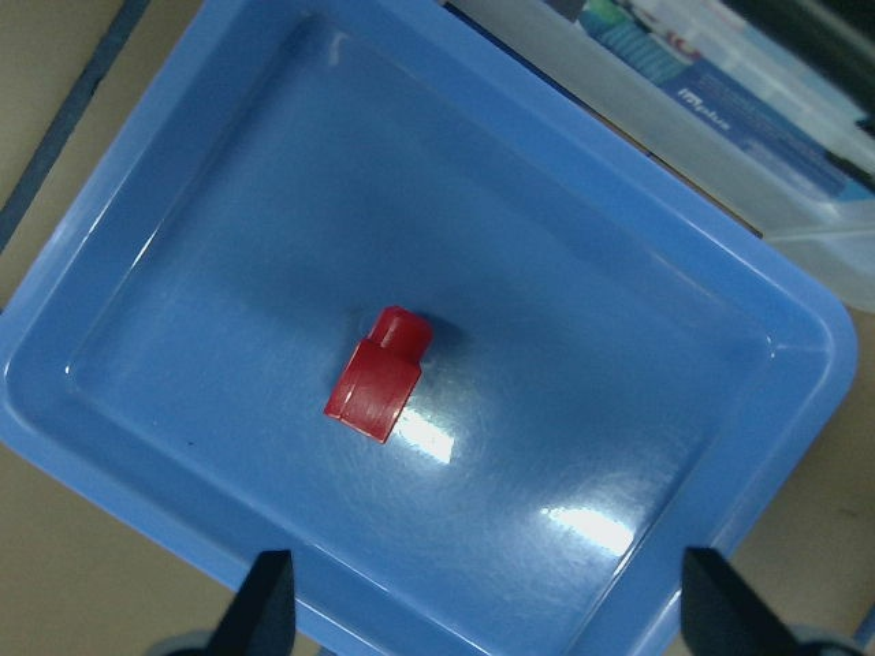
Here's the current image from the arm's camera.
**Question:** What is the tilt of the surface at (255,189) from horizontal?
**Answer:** 0 deg

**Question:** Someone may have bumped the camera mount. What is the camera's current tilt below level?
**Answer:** 86 deg

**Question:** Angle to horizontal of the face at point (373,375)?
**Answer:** 1 deg

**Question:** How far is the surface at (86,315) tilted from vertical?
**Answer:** 27 deg

